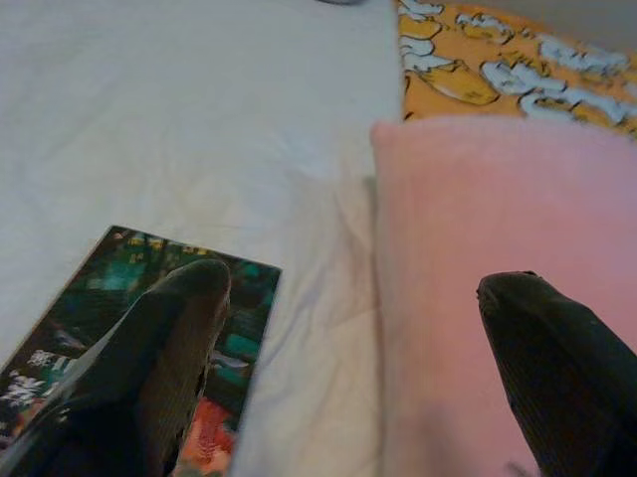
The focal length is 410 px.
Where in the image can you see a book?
(109, 317)

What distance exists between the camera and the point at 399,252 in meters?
0.283

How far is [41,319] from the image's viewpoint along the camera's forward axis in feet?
0.903

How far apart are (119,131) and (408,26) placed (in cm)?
60.9

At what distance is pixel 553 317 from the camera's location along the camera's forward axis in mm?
73

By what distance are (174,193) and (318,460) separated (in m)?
0.265

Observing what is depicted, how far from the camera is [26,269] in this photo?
304 mm

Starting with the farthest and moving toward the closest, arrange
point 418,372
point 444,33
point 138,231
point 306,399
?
point 444,33, point 138,231, point 306,399, point 418,372

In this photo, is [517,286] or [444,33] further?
[444,33]

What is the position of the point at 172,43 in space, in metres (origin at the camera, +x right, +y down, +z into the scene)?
(-0.223, -0.294, 0.602)

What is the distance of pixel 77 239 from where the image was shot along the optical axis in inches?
13.01

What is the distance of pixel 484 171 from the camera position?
11.21 inches

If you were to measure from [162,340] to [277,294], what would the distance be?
259 millimetres

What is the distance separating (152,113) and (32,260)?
23.0 cm

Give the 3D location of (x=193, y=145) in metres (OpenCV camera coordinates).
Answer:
(-0.140, -0.103, 0.441)

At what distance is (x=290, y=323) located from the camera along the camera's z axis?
0.307 meters

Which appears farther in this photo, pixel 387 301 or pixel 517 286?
pixel 387 301

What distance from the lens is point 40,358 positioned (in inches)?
10.01
